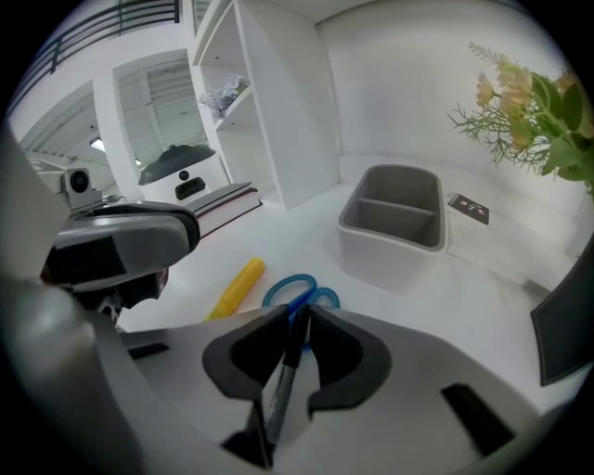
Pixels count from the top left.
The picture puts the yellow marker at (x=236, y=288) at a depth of 14 centimetres.
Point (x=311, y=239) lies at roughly 21 centimetres from the camera.
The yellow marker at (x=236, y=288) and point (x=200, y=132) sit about 562 centimetres from each other.
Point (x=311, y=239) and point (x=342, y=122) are 36 centimetres apart.
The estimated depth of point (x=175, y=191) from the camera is 58 centimetres.
